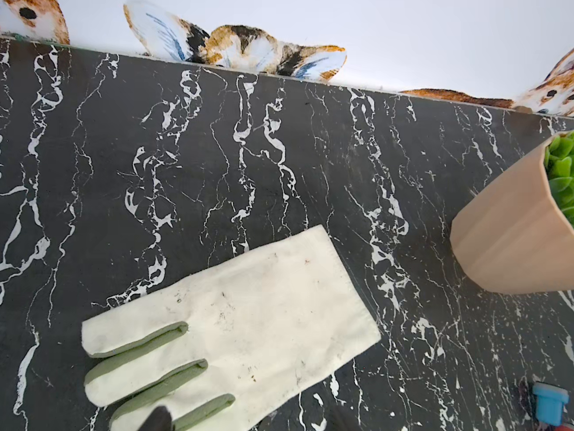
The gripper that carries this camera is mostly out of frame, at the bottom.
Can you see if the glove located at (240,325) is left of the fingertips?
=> yep
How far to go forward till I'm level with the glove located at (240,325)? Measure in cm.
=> around 16 cm
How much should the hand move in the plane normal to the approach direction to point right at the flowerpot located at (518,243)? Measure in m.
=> 0.25 m right, 0.03 m down
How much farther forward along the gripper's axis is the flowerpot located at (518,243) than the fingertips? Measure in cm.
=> around 19 cm
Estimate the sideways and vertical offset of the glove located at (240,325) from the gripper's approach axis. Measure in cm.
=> 1 cm left, 9 cm down
